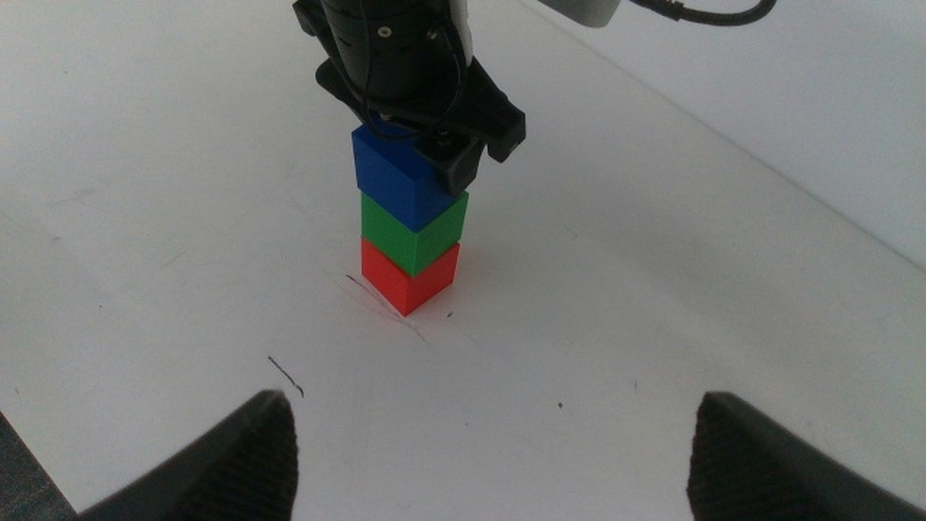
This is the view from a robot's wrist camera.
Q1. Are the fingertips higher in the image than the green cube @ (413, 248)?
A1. No.

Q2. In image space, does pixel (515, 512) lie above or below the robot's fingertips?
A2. Below.

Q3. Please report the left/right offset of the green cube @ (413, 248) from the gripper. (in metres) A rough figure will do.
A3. Left 0.04 m.

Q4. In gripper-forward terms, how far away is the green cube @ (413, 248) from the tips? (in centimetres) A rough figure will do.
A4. About 29 cm.

